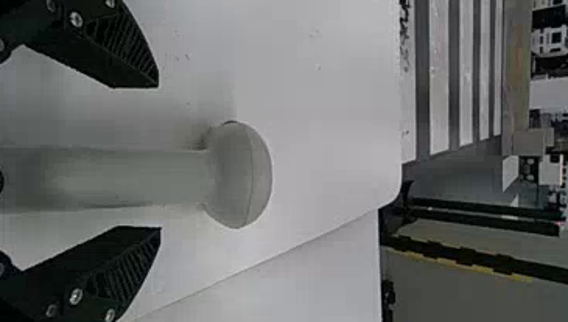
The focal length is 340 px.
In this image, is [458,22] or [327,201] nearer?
[327,201]

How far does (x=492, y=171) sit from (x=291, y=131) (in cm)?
563.1

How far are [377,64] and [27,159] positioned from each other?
1.352 feet

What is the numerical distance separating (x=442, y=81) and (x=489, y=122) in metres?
2.15

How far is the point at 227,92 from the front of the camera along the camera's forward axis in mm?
272

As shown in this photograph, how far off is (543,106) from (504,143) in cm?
253.4

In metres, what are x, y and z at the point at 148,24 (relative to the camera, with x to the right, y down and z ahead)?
(-0.091, -0.092, 0.221)

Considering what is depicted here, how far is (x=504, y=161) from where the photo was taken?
19.048 ft

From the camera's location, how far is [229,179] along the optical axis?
21.6 centimetres

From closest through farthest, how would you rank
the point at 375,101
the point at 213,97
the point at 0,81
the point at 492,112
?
the point at 0,81, the point at 213,97, the point at 375,101, the point at 492,112

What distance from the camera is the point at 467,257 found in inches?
49.97

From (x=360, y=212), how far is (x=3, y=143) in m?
0.37

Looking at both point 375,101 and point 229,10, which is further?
point 375,101

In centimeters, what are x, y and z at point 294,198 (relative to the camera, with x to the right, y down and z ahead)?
(1.1, 3.7, 34.1)

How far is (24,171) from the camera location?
0.15 meters

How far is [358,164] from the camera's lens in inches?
17.06

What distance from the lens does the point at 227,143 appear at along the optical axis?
0.723 ft

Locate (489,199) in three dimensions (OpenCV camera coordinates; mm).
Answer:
(2941, 557, 4897)

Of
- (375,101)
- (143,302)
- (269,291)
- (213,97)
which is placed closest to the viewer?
(143,302)

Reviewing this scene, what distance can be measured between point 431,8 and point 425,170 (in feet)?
4.49

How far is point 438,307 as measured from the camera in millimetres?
2126

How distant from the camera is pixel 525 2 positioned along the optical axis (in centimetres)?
610.1
